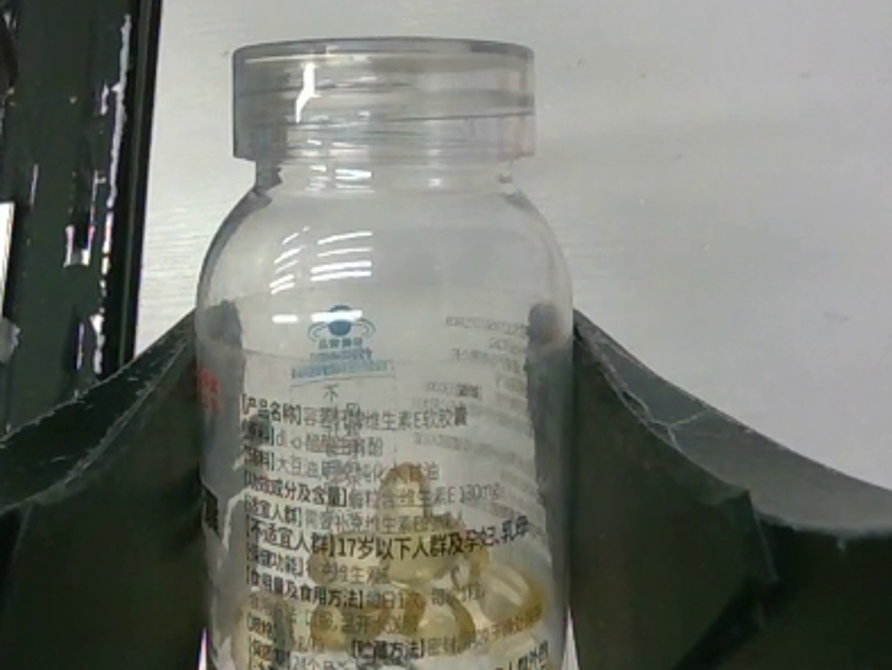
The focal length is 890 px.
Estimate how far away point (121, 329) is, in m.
0.37
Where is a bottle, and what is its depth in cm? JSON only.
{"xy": [383, 320], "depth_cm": 9.7}
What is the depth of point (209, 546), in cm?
11.2
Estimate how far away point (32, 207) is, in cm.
39.1
